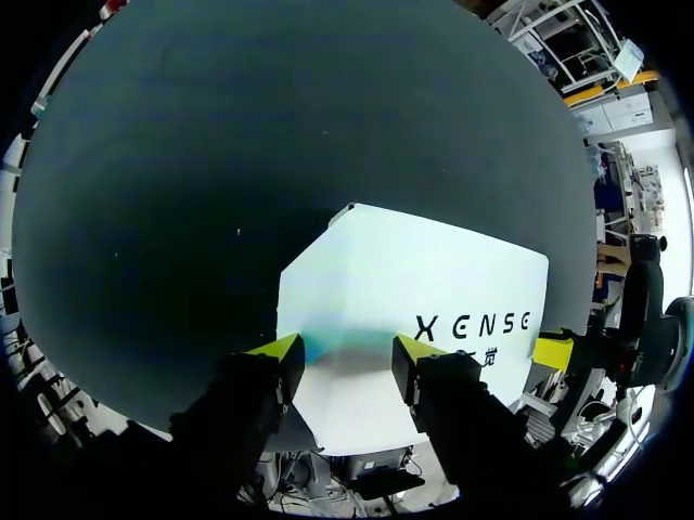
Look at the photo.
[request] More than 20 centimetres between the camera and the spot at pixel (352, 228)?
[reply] No.
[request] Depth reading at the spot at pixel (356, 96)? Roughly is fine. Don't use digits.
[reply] Fourteen centimetres.
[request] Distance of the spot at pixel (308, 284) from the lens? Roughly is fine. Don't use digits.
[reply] Twelve centimetres.
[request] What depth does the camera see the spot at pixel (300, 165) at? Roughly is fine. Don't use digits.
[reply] Thirteen centimetres.
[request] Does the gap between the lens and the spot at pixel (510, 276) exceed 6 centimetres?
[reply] Yes.
